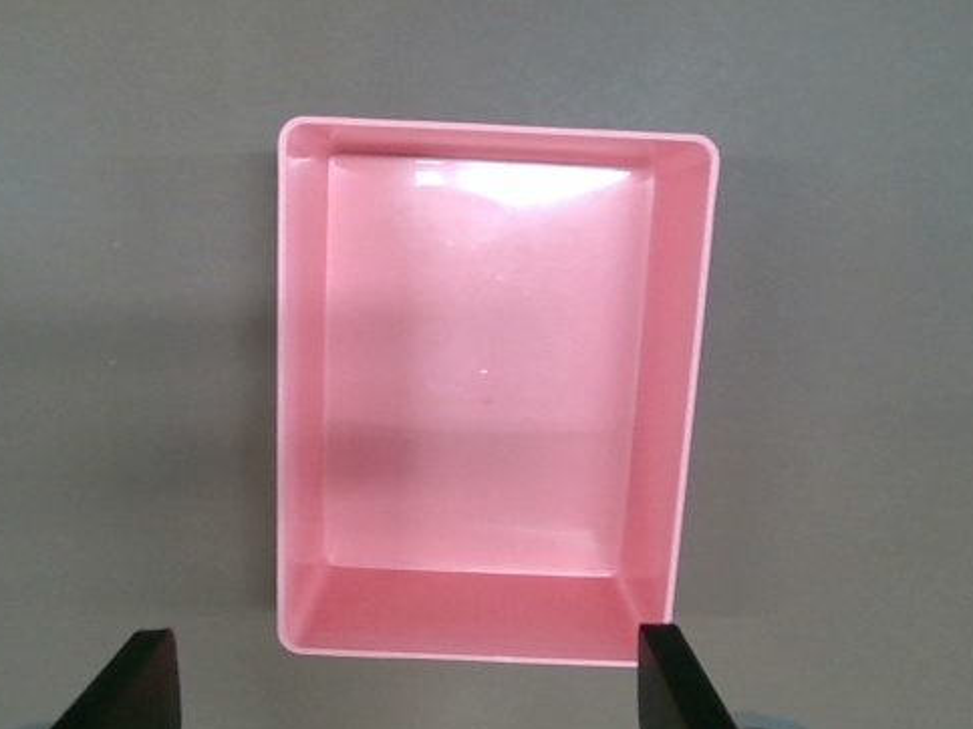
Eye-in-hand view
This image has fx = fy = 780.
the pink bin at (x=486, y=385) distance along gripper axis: 387 millimetres
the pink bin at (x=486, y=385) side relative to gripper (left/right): right
